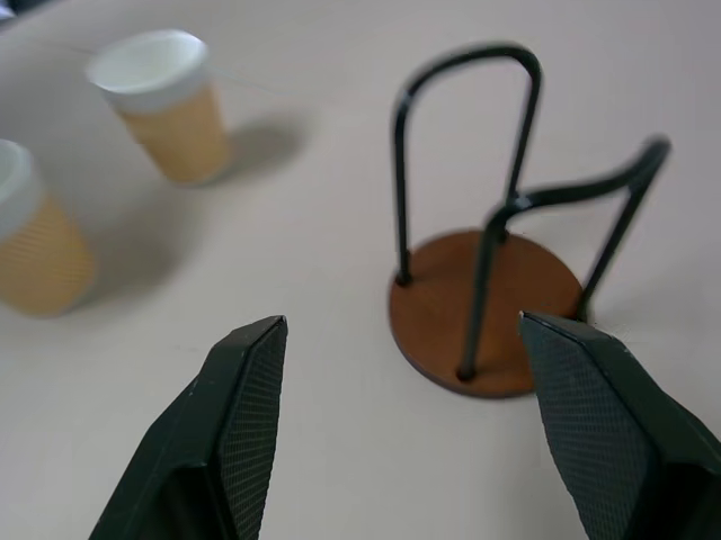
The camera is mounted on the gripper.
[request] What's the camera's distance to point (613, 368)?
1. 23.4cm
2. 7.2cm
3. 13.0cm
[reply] 2
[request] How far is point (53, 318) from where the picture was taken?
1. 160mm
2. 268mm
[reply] 2
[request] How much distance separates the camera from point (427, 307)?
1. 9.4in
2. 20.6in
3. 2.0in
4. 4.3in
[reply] 1
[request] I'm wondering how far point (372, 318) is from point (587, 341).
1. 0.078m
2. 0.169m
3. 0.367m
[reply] 2
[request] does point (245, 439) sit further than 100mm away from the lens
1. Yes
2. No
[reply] 2
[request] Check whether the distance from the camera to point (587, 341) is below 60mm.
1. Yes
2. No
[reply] 2
